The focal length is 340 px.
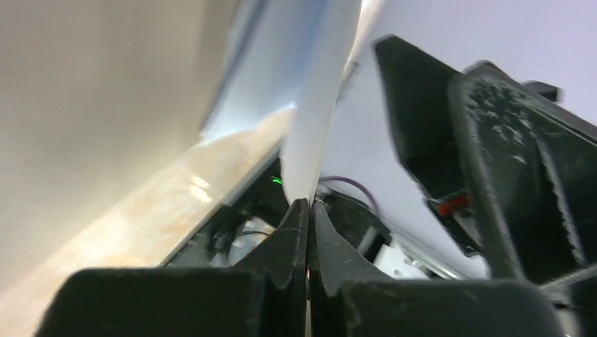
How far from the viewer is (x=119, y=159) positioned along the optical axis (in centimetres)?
12.9

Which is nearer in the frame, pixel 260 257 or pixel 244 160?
pixel 260 257

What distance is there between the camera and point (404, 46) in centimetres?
17.6

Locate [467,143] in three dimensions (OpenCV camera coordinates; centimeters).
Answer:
(5.6, -0.8, 11.1)

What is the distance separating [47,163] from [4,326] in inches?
2.92

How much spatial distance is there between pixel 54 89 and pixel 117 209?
2.98 inches

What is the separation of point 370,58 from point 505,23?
204 mm

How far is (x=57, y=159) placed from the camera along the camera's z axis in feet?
0.330

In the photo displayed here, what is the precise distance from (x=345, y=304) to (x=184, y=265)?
295 mm

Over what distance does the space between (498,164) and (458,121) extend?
0.025 meters

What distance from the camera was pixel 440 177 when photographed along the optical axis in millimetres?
192

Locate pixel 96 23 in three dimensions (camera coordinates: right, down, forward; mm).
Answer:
(-51, -36, 85)

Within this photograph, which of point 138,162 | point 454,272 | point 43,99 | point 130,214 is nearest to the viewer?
point 43,99

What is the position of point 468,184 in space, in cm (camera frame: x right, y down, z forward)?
(6.1, 0.6, 12.0)

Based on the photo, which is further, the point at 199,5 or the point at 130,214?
the point at 130,214

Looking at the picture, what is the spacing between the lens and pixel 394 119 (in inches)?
7.68

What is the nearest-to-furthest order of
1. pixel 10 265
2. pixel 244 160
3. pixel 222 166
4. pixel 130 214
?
1. pixel 10 265
2. pixel 130 214
3. pixel 222 166
4. pixel 244 160

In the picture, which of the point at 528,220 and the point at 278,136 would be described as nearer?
the point at 528,220

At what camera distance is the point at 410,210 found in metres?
0.726

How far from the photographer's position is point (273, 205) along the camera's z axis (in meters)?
0.382

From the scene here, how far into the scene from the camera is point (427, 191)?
190mm

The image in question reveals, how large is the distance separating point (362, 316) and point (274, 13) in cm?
17.1

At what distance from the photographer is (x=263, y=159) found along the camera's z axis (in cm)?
35.8
